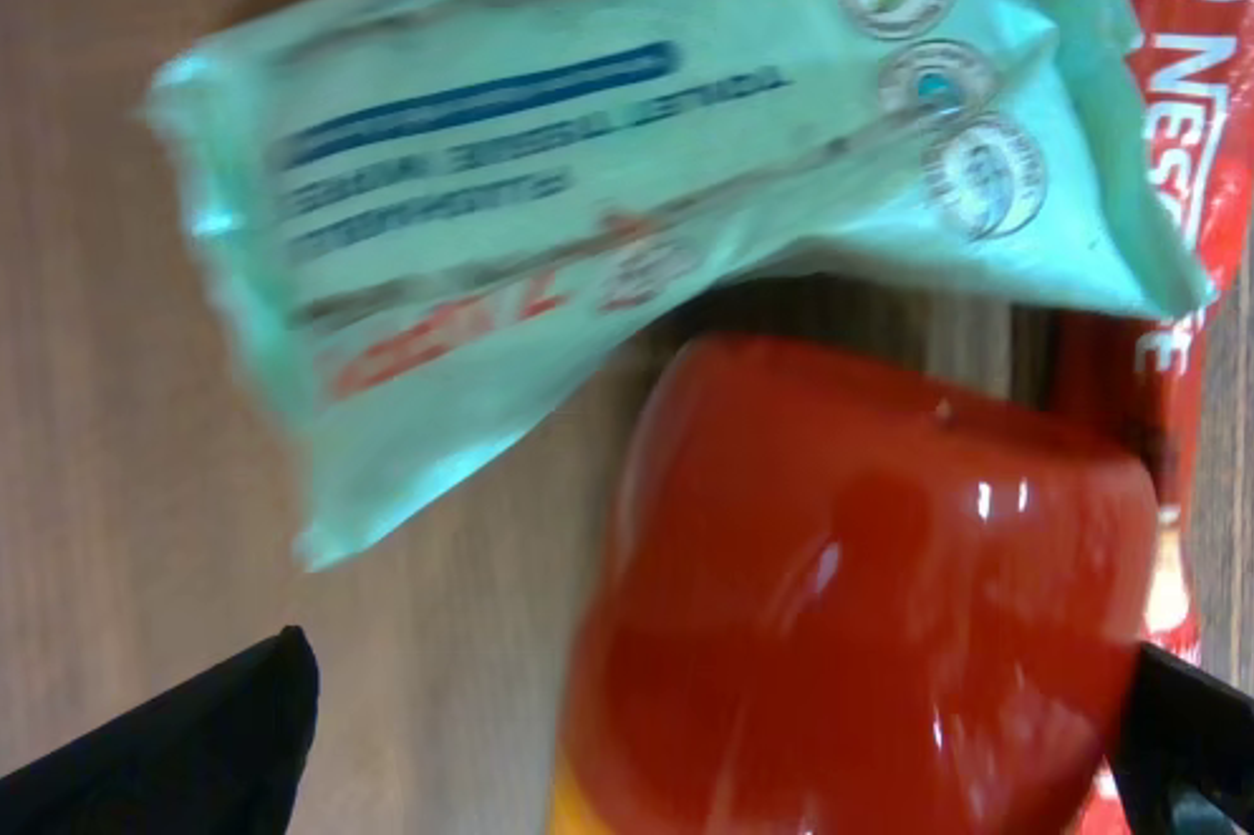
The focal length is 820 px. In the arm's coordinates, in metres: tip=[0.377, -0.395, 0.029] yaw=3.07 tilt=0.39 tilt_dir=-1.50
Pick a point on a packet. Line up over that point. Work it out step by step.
Packet: pixel (591, 119)
Going straight down, the gripper lands at: (706, 679)
Error right in the picture ≈ -0.015 m
Error up in the picture ≈ 0.065 m
Picture right, in the arm's axes = (cos(yaw), sin(yaw)) = (cos(3.07), sin(3.07)) = (-0.997, 0.072)
Picture up, in the arm's axes = (-sin(yaw), cos(yaw)) = (-0.072, -0.997)
Move = error right × picture right + error up × picture up = -0.015 × (-0.997, 0.072) + 0.065 × (-0.072, -0.997) = (0.010, -0.066) m
Target = tip + move = (0.377, -0.395) + (0.010, -0.066) = (0.387, -0.461) m
Distance to move = √(0.010² + (-0.066)²) = 0.067 m
Lined up to begin with (within 0.02 m)? 0.067 ≥ 0.02, so no
